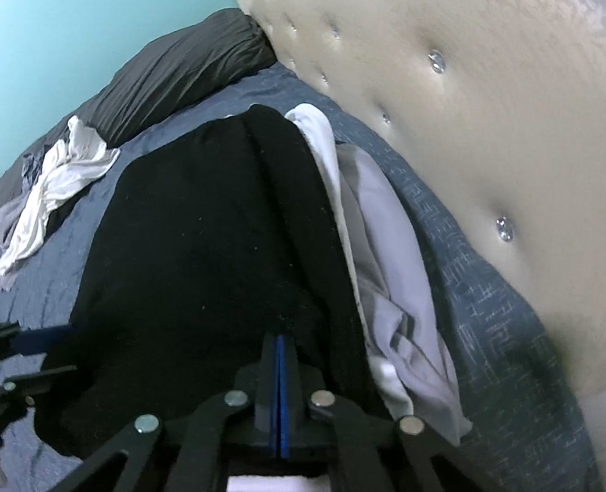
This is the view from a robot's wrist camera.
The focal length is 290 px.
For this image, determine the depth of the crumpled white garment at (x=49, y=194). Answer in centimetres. roughly 53.8 cm
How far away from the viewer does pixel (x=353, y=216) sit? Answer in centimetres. roughly 17.7 cm
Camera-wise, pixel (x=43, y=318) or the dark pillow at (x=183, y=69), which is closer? pixel (x=43, y=318)
